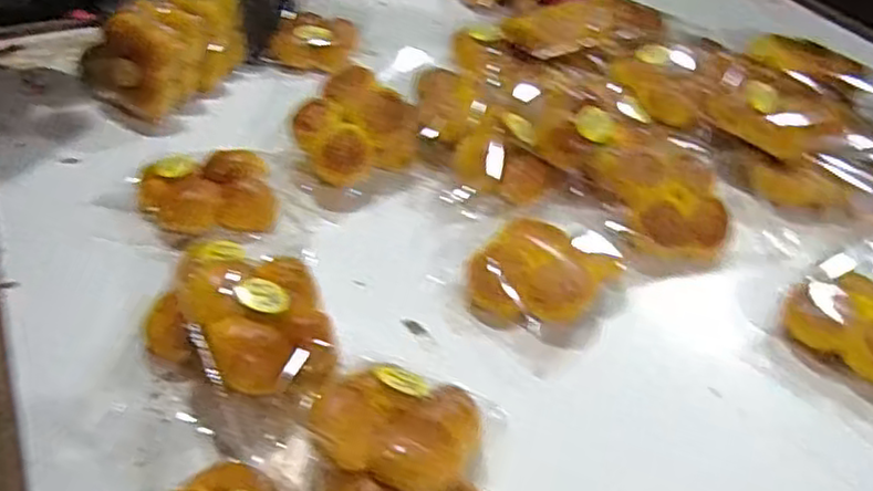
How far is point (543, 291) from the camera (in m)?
0.643
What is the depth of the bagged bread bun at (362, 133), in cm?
77.4
